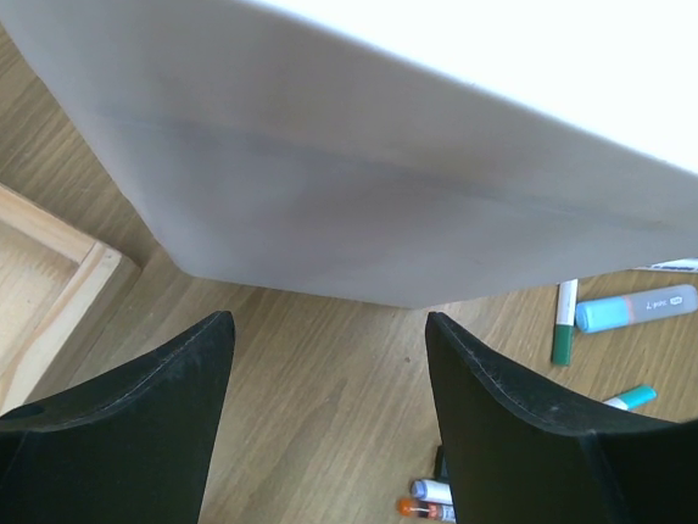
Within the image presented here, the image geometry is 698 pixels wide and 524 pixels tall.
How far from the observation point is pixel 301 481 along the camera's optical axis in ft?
1.003

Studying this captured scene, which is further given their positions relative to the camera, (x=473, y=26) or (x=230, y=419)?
(x=230, y=419)

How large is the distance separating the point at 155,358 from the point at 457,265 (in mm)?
116

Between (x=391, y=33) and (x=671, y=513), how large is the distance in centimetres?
6.3

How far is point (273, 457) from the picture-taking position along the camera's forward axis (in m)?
0.304

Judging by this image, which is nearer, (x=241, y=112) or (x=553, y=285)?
(x=241, y=112)

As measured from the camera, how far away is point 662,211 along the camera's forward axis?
10.7 centimetres

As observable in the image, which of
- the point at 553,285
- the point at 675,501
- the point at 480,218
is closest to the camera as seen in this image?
the point at 675,501

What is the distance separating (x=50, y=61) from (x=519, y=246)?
0.126 meters

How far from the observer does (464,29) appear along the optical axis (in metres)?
0.070

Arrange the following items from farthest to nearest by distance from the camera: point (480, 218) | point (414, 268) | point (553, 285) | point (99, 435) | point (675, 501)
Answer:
point (553, 285)
point (414, 268)
point (480, 218)
point (99, 435)
point (675, 501)

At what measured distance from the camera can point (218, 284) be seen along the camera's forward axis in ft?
1.024

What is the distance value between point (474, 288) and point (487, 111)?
156 mm

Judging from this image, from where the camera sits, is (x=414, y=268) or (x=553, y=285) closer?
(x=414, y=268)

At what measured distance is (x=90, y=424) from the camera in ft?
0.222

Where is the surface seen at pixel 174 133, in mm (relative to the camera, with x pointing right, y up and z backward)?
(-35, 26, -95)

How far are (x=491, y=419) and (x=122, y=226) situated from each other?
0.934ft

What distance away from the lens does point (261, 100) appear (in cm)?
7.9

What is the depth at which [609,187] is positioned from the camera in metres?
0.097

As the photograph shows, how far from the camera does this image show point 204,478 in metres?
0.117

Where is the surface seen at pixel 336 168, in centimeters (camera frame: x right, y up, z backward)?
(-0.3, 2.0, -10.3)

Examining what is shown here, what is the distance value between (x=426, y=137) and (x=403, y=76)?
0.70 inches

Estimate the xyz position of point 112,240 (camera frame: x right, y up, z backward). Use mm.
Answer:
(-151, 14, -303)
